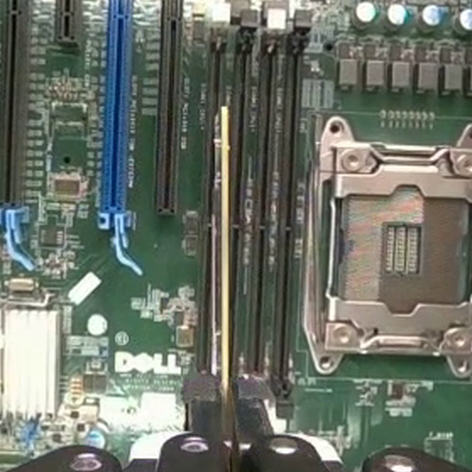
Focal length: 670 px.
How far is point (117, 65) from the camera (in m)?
0.26
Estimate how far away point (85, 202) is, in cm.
26.6
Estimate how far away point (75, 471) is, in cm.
9.9
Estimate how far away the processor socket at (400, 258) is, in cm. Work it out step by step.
Actual span: about 8.4 cm
Edge pixels: (397, 355), (404, 145)
Apparent span = sqrt((404 - 397)^2 + (355 - 145)^2) = 210 px
Distance = focal length * actual span / apparent span = 670 * 8.4 / 210 = 26.8 cm
